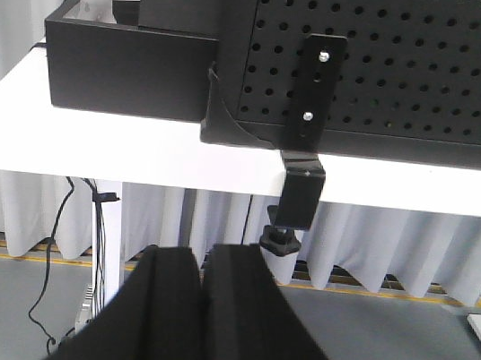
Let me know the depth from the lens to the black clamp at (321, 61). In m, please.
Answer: It's about 0.316 m away.
